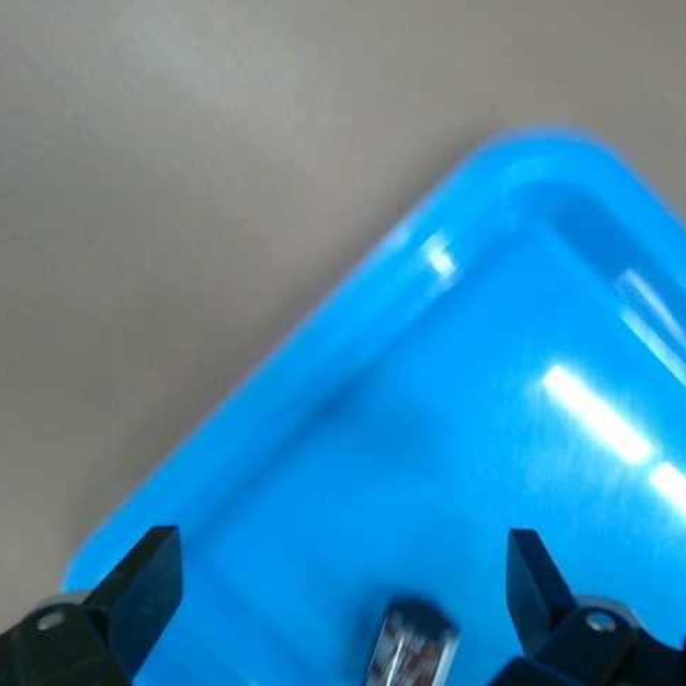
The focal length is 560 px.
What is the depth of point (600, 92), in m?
0.209
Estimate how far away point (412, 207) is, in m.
0.215
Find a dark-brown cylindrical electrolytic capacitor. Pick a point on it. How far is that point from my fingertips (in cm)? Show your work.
Where the fingertips would meet: at (344, 558), depth ≈ 16.4 cm
Dark-brown cylindrical electrolytic capacitor: at (418, 642), depth ≈ 19.4 cm
Forward = object depth − fingertip depth = 19.4 − 16.4 = 3.0 cm
Right of the fingertips ≈ 2.4 cm
Down from the fingertips ≈ 4.1 cm
Distance = √(forward² + right² + down²) = √(3.0² + 2.4² + 4.1²) = 5.6 cm
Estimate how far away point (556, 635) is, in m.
0.102
